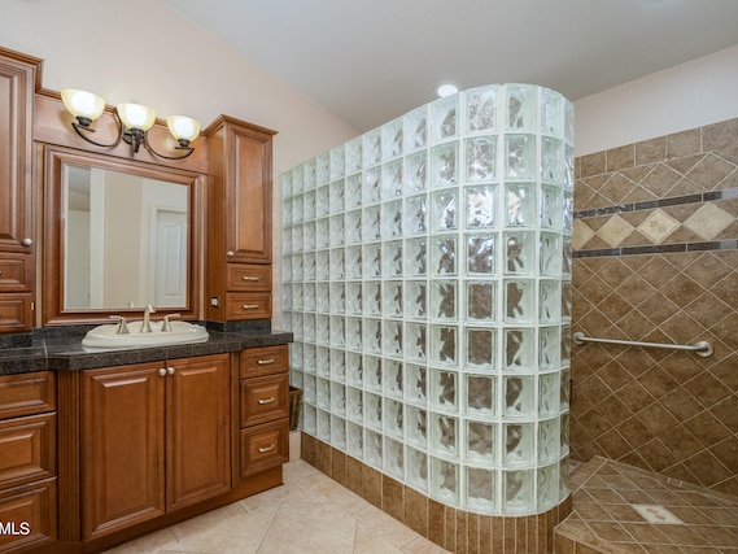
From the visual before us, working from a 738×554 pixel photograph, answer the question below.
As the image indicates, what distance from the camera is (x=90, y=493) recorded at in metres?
1.50

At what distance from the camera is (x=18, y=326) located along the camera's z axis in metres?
1.60

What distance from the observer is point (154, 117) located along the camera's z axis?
2.08 metres

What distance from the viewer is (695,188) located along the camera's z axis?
214 centimetres

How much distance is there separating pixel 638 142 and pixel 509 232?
143cm

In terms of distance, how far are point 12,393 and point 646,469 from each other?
3151 millimetres

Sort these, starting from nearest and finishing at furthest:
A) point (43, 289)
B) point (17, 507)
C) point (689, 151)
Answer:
point (17, 507)
point (43, 289)
point (689, 151)

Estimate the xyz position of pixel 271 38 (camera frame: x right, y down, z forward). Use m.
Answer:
(-0.61, -1.49, 2.37)

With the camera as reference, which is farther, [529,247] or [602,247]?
[602,247]

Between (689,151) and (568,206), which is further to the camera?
(689,151)

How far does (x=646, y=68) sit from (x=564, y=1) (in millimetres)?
737

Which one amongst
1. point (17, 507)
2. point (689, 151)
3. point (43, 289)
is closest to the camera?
point (17, 507)

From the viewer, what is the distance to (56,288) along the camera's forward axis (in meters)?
1.85

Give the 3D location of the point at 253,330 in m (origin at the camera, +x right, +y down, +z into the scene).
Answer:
(-0.73, 0.33, 2.36)

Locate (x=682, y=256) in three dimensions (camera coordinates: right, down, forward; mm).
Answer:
(1712, -114, 2181)

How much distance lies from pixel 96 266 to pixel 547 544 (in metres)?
2.50

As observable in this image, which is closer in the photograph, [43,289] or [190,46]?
[43,289]

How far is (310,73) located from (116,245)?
66.5 inches

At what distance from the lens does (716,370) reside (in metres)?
2.08

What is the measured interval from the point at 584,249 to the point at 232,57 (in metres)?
2.65

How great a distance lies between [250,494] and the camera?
2102 millimetres

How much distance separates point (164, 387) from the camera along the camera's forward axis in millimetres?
1692

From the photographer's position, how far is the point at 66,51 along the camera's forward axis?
1.91 m
